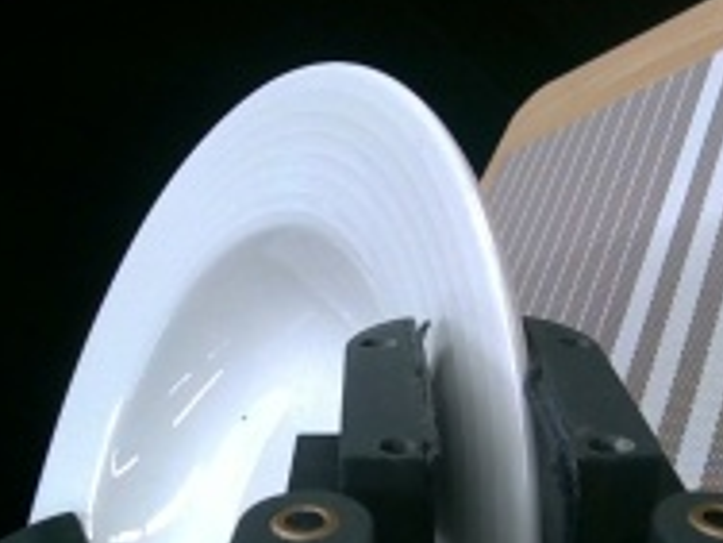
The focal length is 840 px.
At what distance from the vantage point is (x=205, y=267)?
207 millimetres

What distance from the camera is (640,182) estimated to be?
37.8 centimetres

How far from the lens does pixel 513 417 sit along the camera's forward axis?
85mm

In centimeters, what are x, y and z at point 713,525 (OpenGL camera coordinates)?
(3.1, -2.2, -7.0)

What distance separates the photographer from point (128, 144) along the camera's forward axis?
108.8 cm

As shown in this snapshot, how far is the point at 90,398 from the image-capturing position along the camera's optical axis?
0.24 meters

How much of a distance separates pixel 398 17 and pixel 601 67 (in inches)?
34.60

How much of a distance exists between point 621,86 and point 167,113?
2.538 feet

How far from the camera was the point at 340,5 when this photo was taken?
1265 mm

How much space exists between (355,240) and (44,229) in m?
0.96

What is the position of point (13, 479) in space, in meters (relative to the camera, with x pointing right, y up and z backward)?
(-0.419, -0.251, -1.003)

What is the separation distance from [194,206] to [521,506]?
0.15m

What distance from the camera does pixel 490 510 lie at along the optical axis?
84 mm

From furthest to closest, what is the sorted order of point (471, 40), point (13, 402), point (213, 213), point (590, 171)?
point (471, 40) > point (13, 402) > point (590, 171) > point (213, 213)

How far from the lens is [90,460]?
230 mm

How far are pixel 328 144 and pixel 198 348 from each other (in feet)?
0.26

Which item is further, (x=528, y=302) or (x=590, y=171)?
(x=590, y=171)

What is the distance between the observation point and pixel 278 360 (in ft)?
0.66

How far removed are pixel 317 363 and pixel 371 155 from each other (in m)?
0.07

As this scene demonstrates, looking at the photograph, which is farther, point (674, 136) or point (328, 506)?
point (674, 136)

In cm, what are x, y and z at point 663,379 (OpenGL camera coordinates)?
(10.6, -3.8, -28.7)

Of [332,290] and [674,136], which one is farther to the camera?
[674,136]

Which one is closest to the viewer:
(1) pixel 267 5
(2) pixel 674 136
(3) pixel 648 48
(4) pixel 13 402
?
(2) pixel 674 136
